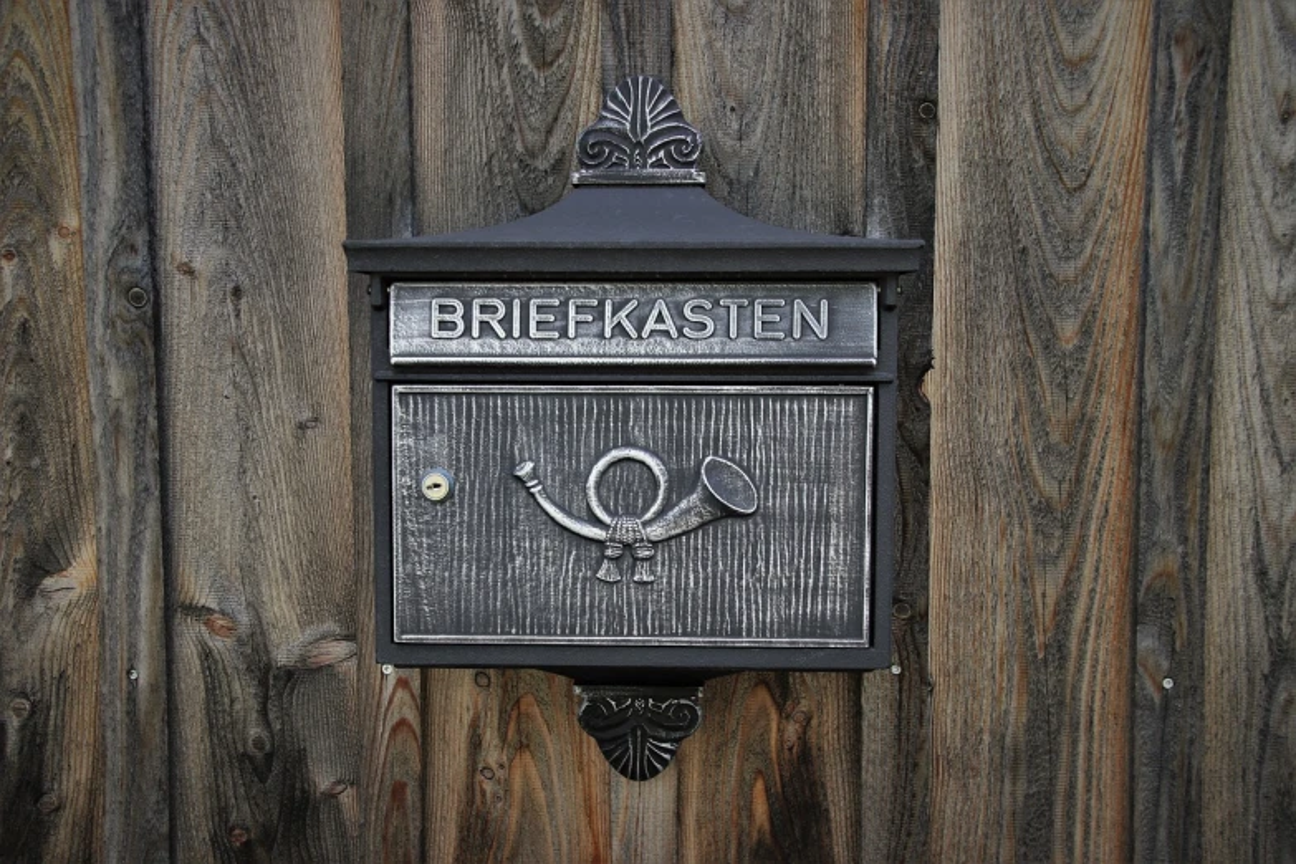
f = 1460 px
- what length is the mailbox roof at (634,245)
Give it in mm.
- It's 365 mm long.
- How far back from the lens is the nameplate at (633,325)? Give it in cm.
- The depth is 94.7 cm.
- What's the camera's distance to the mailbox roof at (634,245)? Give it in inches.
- It's 36.4 in away.
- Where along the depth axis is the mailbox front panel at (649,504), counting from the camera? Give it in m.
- Somewhere near 0.954 m.
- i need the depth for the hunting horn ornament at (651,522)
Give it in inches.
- 37.5 in.
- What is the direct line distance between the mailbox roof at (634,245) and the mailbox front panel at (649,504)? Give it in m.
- It comes to 0.168 m.
